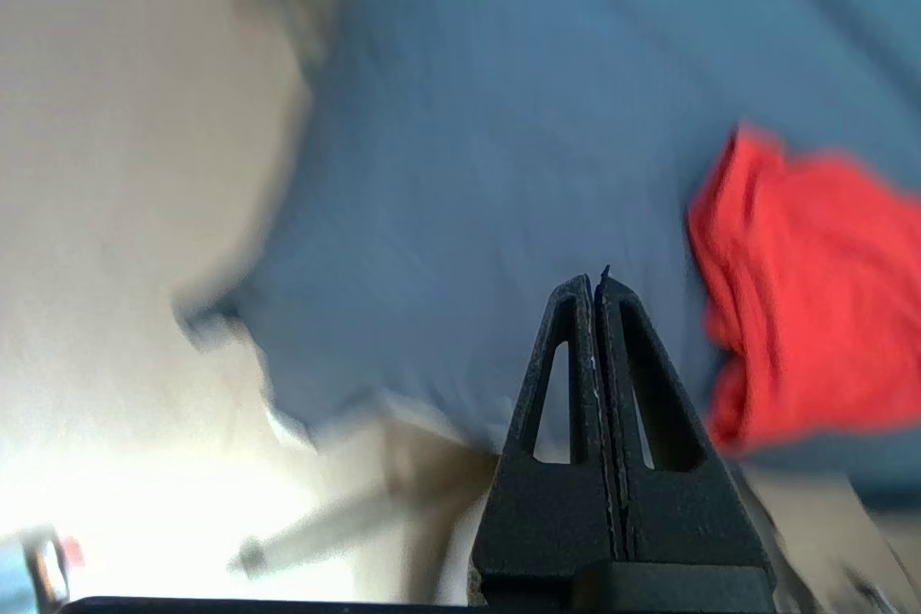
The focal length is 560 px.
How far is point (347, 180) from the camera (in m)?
0.299
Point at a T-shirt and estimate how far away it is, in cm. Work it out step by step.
Location: (867, 308)
Edge pixels: (853, 160), (890, 429)
Size in the image = √((890 − 853)² + (429 − 160)²) = 272 px
Physical size ≈ 19.7 cm
Depth = focal length × physical size ÷ size in the image = 560 × 19.7 ÷ 272 = 40.6 cm
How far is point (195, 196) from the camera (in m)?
0.863
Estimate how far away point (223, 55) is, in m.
0.874
